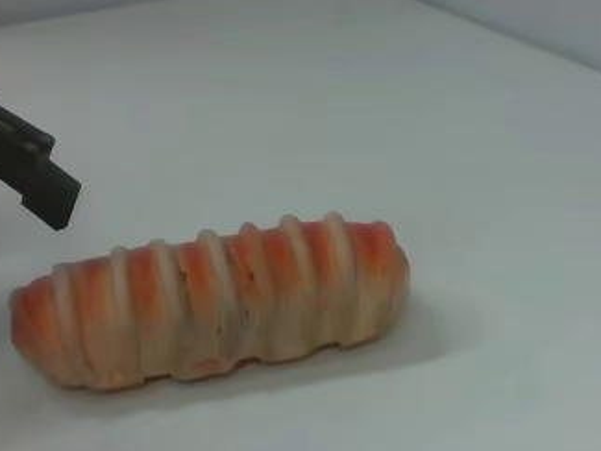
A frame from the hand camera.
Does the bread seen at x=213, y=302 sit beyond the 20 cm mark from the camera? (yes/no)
Yes.
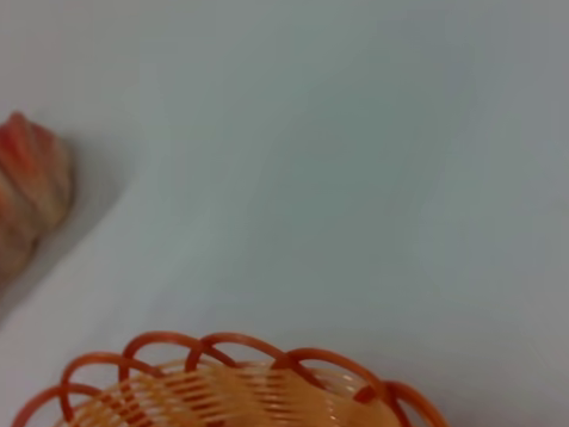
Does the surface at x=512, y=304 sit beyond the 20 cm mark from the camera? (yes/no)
Yes.
